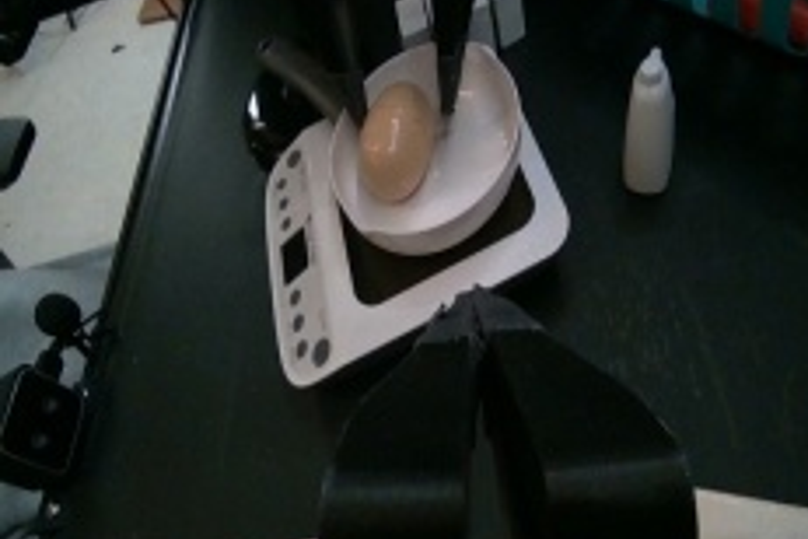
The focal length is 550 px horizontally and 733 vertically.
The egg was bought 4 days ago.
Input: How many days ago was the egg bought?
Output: 4 days ago
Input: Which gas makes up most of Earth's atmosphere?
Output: Nitrogen
Input: what is distance of the small white bottle seen at (645, 131) to the camera
(in centimeters)
Output: Approx. 30.3 cm.
Input: Measure the width of the small white bottle seen at (645, 131) from the image. (in centimeters)
Output: Approx. 2.4 cm.
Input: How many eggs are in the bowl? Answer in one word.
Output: One
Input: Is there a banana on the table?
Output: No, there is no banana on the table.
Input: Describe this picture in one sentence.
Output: A black gripper points toward a white device with buttons on a dark table, where a brown egg sits in a white bowl and a small white bottle stands nearby.
